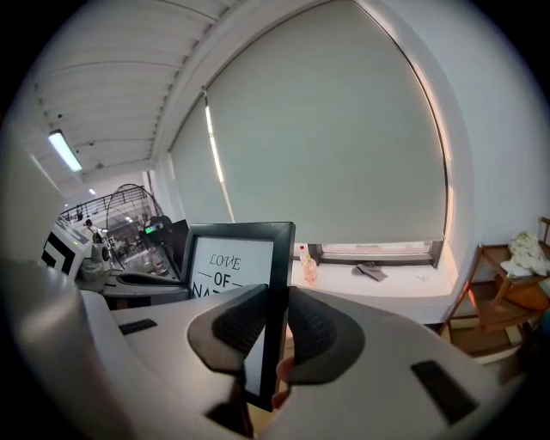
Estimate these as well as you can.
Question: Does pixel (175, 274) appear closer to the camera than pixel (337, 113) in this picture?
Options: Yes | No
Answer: No

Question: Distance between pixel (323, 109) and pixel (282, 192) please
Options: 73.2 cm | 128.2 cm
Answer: 73.2 cm

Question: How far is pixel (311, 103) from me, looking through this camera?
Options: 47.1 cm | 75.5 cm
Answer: 75.5 cm

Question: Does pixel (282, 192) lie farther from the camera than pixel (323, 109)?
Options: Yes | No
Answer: Yes

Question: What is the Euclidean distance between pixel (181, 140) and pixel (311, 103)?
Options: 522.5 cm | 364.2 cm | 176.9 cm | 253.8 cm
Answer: 253.8 cm

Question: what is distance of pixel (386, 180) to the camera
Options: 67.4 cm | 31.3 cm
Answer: 67.4 cm

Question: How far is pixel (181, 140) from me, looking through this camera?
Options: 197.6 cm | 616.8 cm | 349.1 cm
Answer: 197.6 cm

